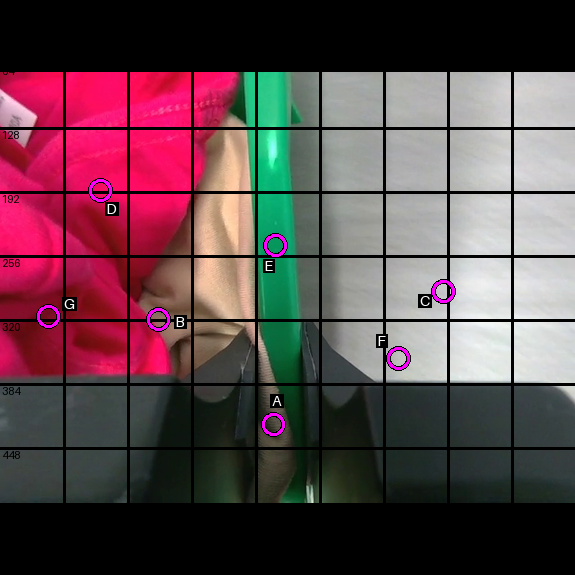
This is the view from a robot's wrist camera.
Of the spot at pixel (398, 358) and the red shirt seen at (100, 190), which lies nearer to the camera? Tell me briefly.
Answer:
That would be the red shirt seen at (100, 190).
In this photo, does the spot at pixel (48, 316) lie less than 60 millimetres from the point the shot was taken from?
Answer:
nope
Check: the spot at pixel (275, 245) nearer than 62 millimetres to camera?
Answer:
nope
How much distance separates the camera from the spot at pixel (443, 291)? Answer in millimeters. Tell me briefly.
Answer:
Approximately 152 millimetres.
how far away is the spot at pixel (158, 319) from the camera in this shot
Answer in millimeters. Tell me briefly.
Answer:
The camera is 129 millimetres from the spot at pixel (158, 319).
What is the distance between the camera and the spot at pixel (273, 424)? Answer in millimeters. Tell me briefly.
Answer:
Close to 100 millimetres.
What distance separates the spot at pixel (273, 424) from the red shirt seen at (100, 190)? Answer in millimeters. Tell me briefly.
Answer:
About 90 millimetres.
